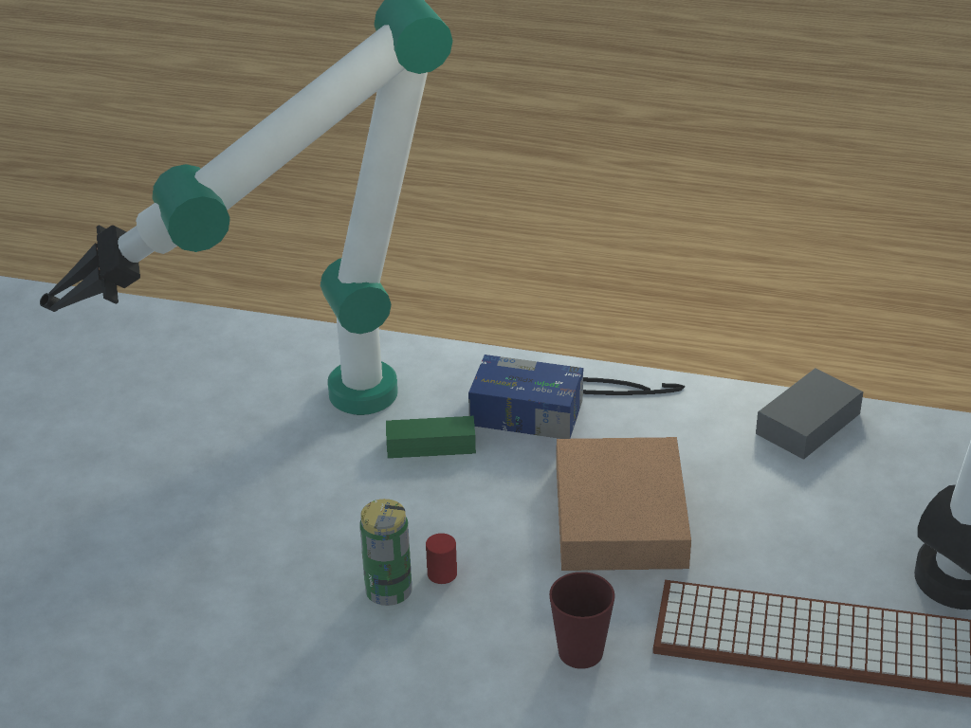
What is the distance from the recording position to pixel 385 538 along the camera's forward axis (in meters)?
2.222

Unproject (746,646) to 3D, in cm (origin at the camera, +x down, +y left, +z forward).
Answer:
(36.9, -34.2, 220.7)

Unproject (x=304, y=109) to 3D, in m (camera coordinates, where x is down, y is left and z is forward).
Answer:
(-0.342, 0.243, 2.264)

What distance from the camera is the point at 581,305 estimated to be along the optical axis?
3.934m

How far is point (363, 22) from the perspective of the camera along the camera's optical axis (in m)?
5.150

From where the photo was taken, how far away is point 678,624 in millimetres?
2245

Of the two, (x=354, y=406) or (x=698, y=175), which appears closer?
(x=354, y=406)

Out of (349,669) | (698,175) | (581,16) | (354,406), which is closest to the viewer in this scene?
(349,669)

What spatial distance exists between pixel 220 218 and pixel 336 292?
33.8 cm

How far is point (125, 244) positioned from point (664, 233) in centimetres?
212.0

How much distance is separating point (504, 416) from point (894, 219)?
6.410 feet

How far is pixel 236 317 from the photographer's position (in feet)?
9.357

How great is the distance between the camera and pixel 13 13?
5.246m

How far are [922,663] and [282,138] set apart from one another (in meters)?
1.085

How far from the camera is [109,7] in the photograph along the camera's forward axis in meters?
5.271

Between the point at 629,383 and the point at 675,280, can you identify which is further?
the point at 675,280

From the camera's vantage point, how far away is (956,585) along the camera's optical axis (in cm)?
226.3
